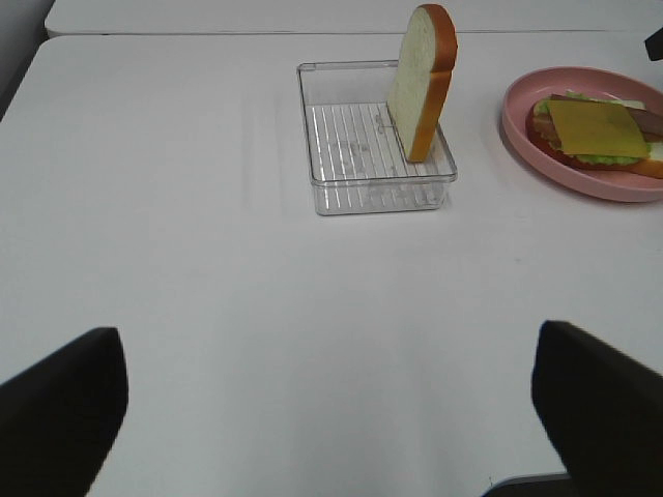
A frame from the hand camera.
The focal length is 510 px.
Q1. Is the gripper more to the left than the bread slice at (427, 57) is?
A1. Yep.

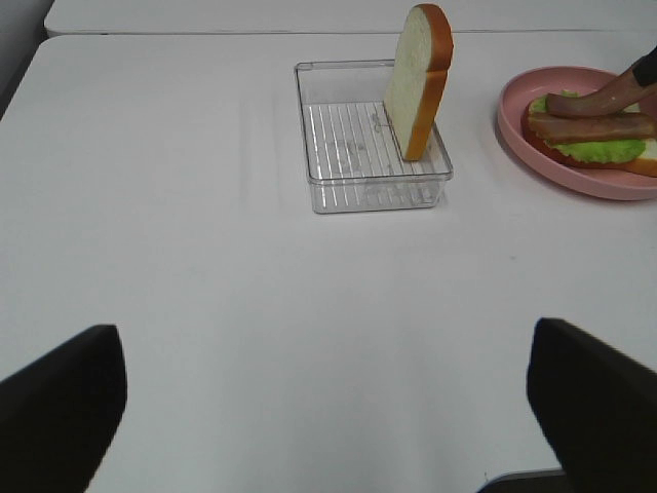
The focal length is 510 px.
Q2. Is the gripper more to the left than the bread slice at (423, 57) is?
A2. Yep.

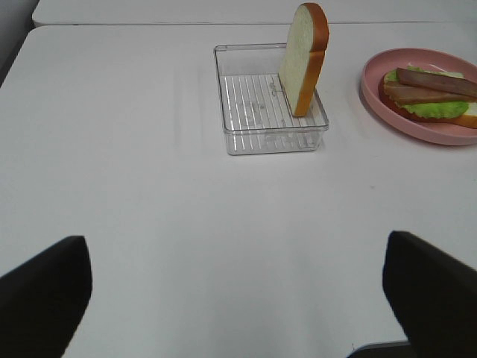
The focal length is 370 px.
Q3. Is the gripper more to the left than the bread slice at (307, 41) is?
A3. Yep.

